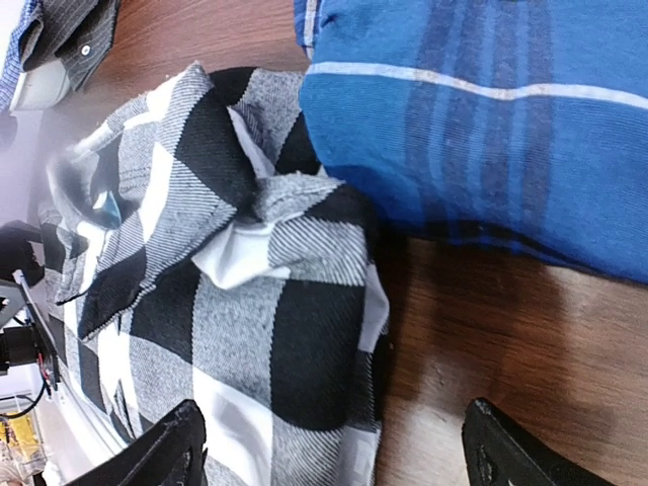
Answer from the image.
Q1. What side-to-side motion aligns the claw with the blue checked cloth at pixel column 487, row 120 in centimetres?
A1. right 3.2

Q2. Say whether I should move up or down, in my camera's view, to point at the blue checked cloth at pixel column 487, row 120.
A2. up

Q3. The blue checked cloth at pixel column 487, row 120 — how far ahead of the fingertips along the approach axis in centimetres? Digits only.
A3. 0.8

